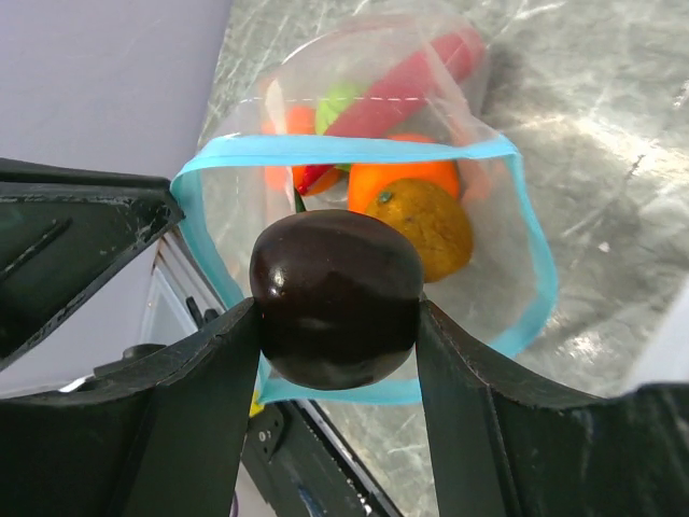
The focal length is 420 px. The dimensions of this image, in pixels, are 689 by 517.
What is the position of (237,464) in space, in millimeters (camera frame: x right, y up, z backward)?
(-32, -57, -116)

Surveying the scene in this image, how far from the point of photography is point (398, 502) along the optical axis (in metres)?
0.339

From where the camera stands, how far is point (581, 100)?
24.2 centimetres

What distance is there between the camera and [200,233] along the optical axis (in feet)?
0.541

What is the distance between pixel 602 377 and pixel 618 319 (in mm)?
34

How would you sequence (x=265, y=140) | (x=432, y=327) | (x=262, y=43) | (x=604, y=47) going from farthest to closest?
1. (x=262, y=43)
2. (x=604, y=47)
3. (x=265, y=140)
4. (x=432, y=327)

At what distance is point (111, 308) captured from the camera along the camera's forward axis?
69.1 cm

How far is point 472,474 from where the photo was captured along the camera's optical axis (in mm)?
75

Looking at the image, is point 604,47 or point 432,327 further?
point 604,47

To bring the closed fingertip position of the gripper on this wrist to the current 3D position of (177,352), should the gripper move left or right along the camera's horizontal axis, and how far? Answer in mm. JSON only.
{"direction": "left", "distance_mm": 35}

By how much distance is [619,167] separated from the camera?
0.229 meters

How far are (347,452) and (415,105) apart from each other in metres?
0.300

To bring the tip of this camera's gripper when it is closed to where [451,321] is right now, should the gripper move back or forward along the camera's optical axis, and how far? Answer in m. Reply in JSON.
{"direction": "back", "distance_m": 0.030}

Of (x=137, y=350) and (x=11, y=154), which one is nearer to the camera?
(x=137, y=350)

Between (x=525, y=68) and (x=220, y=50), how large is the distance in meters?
0.453

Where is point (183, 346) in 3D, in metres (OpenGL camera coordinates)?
(-0.040, -0.021, -0.100)

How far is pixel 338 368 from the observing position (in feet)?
0.436

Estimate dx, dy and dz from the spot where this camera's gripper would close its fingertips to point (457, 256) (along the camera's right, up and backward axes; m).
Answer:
(0.064, 0.018, -0.088)

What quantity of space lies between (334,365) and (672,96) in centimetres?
21.9

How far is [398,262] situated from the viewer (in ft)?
0.443

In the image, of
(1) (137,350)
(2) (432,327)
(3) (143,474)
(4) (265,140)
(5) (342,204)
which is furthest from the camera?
(1) (137,350)

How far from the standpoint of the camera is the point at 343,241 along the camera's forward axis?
13.3 centimetres

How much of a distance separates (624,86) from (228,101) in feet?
1.450

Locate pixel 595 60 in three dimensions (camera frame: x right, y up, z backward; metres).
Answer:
(0.138, 0.111, -0.237)

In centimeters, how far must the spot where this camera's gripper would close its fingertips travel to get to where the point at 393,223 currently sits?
9.0

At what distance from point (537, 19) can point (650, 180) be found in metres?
0.122

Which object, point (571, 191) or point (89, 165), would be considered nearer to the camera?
point (571, 191)
